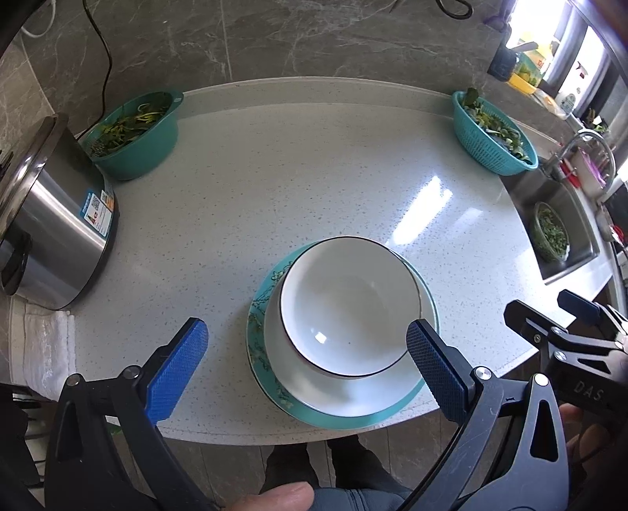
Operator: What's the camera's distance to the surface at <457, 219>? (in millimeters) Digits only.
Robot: 346
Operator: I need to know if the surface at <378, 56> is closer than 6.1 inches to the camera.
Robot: No.
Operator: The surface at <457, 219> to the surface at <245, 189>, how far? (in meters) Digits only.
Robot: 0.345
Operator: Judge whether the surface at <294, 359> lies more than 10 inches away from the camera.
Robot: No.
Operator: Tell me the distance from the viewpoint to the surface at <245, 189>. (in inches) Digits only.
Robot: 13.3
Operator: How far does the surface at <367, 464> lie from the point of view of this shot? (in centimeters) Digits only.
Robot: 46.1
